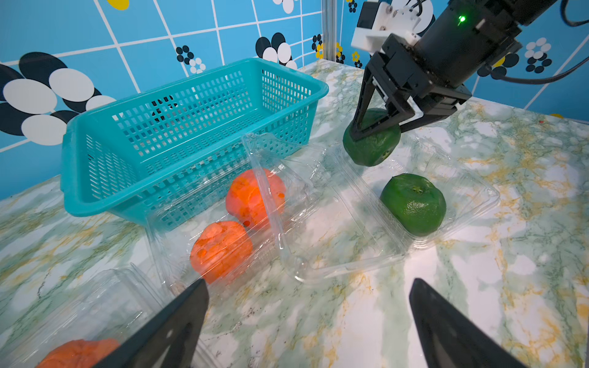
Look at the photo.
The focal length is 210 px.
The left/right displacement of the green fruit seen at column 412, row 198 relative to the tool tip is 13 cm to the right.
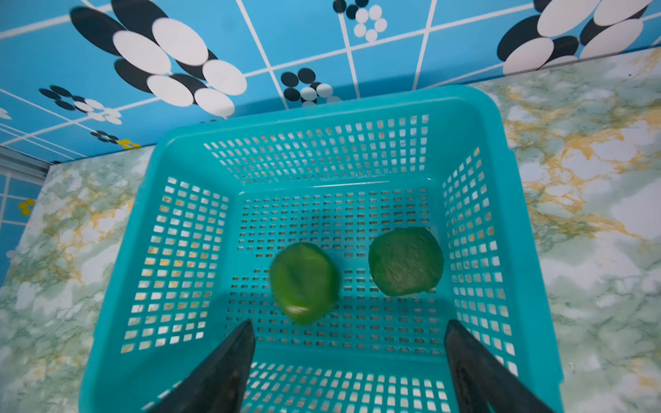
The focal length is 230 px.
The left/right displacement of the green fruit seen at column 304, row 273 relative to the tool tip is 4 cm to the left.
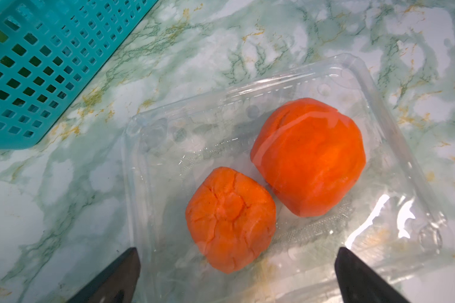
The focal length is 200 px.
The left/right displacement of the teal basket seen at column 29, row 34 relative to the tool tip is 15 cm to the left.
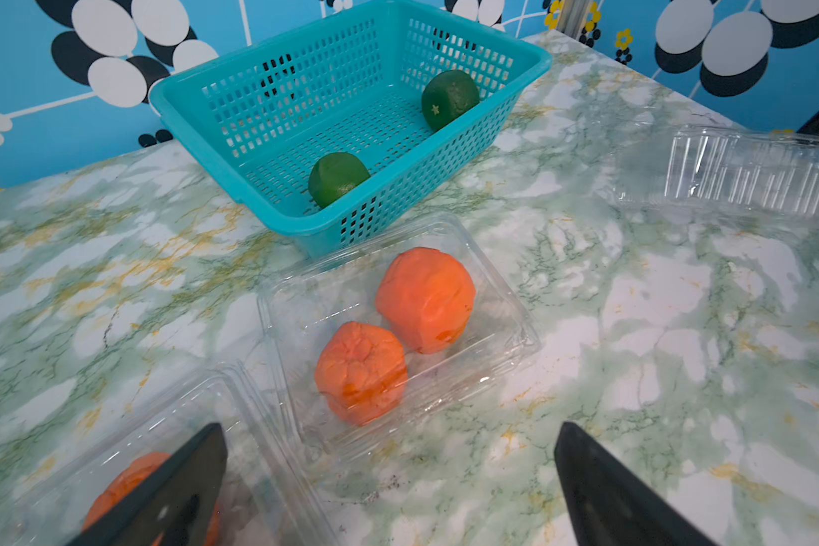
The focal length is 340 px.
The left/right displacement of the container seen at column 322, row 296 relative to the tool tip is 6 cm to the left.
